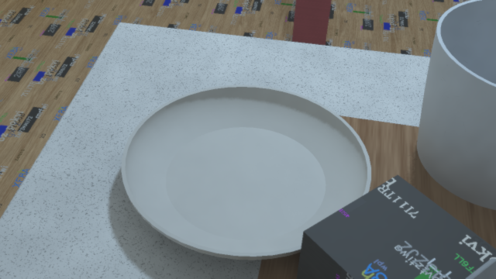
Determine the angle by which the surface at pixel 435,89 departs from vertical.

4°

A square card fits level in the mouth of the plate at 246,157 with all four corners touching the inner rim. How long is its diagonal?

0.177 meters

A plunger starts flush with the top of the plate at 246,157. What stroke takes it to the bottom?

0.021 meters

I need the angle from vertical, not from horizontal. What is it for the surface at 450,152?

6°

